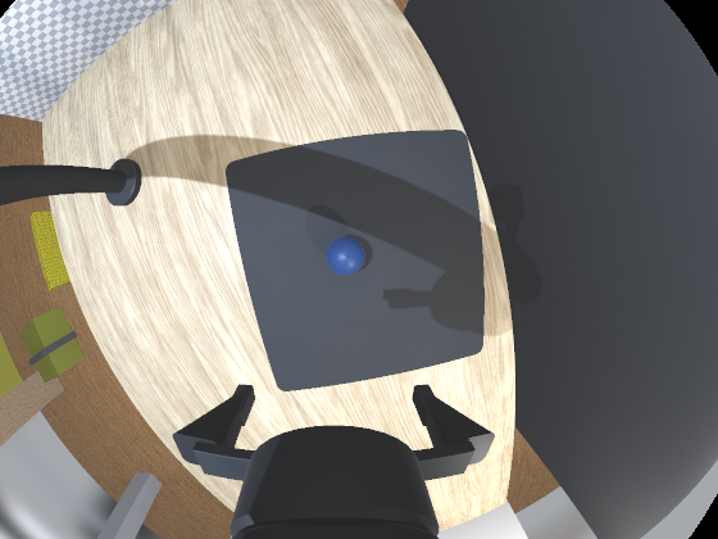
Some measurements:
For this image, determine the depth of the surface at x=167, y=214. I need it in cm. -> 37 cm.
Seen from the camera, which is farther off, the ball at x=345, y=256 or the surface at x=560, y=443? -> That would be the surface at x=560, y=443.
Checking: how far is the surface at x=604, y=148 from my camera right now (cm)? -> Close to 31 cm.
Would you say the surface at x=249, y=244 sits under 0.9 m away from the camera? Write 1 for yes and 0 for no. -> 1
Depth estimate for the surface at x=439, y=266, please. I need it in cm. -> 44 cm or so.
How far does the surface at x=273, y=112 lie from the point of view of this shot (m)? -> Close to 0.36 m.
